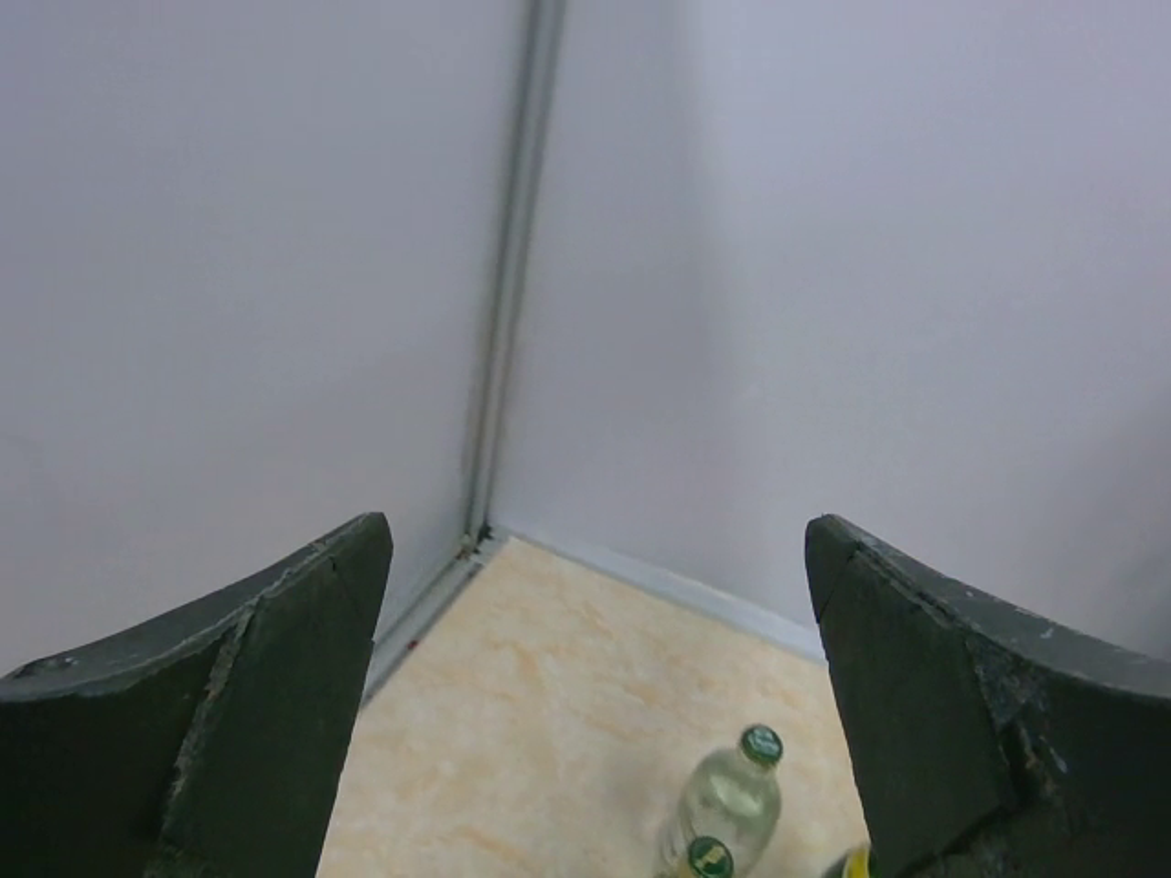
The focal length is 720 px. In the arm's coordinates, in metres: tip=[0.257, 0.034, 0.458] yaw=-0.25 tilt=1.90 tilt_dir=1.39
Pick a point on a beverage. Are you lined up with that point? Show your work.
Beverage: at (729, 803)
Where the gripper would land if lowered straight down: below the image
Error right in the image: about 0.150 m
Error up in the image: about 0.161 m
Image right, in the arm's axes = (cos(yaw), sin(yaw)) = (cos(-0.25), sin(-0.25)) = (0.969, -0.247)
Image up, in the arm's axes = (-sin(yaw), cos(yaw)) = (0.247, 0.969)
Move = error right * image right + error up * image up = 0.150 * (0.969, -0.247) + 0.161 * (0.247, 0.969) = (0.185, 0.119) m
Target = tip + move = (0.257, 0.034) + (0.185, 0.119) = (0.442, 0.153) m
Length of the move = sqrt(0.185^2 + 0.119^2) = 0.220 m
Lined up (within 0.02 m)? 0.220 >= 0.02, so no
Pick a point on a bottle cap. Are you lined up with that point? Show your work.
Bottle cap: at (762, 745)
Where the gripper would land if lowered straight down: below the image
Error right in the image: about 0.159 m
Error up in the image: about 0.174 m
Image right, in the arm's axes = (cos(yaw), sin(yaw)) = (cos(-0.25), sin(-0.25)) = (0.969, -0.247)
Image up, in the arm's axes = (-sin(yaw), cos(yaw)) = (0.247, 0.969)
Move = error right * image right + error up * image up = 0.159 * (0.969, -0.247) + 0.174 * (0.247, 0.969) = (0.197, 0.129) m
Target = tip + move = (0.257, 0.034) + (0.197, 0.129) = (0.454, 0.163) m
Length of the move = sqrt(0.197^2 + 0.129^2) = 0.235 m
Lined up (within 0.02 m)? 0.235 >= 0.02, so no
